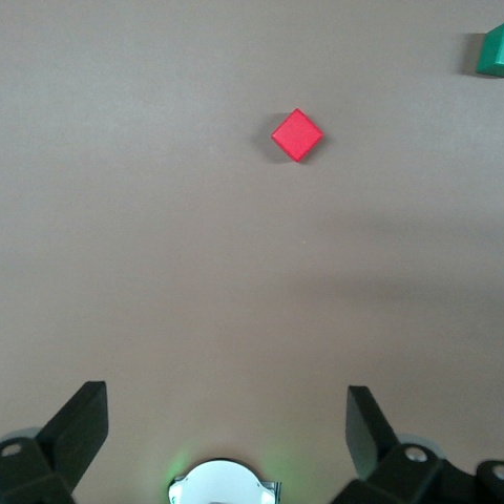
What width must the gripper clear to close on the red cube near (297,134)?
Answer: 53 mm.
What's the camera's distance to the red cube near (297,134)?
Answer: 530 mm.
